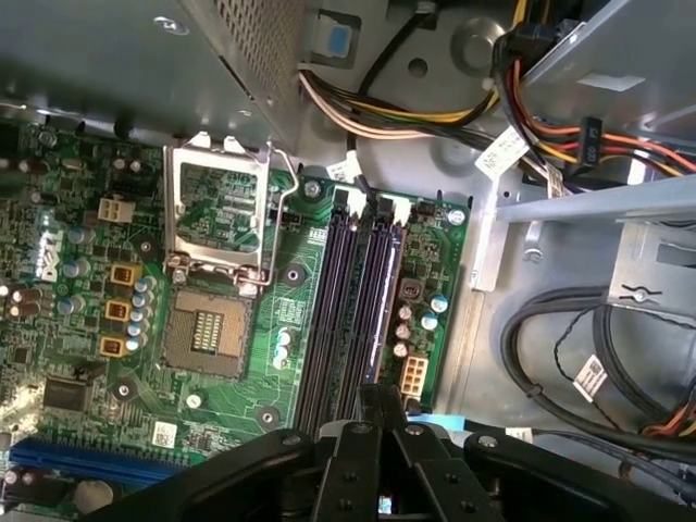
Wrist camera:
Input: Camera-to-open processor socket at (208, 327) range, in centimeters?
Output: 21.7 cm
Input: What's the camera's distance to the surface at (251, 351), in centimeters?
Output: 21.9 cm
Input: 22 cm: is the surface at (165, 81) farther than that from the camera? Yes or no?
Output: No
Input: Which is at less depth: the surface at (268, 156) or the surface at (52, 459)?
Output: The surface at (268, 156)
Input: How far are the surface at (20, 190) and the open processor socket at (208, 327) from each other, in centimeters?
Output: 11.6 cm
